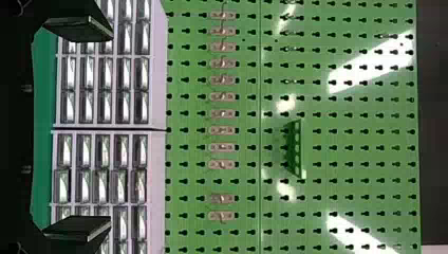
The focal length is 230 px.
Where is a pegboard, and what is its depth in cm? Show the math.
Location: (323, 71)
Endpoints: (168, 127), (416, 127)
Size in the image = 416 - 168 = 248 px
Real size: about 75.4 cm
Distance = focal length * real size / size in the image = 230 * 75.4 / 248 = 69.9 cm
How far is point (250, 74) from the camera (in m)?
0.682
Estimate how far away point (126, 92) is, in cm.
51.6
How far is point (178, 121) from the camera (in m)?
0.671
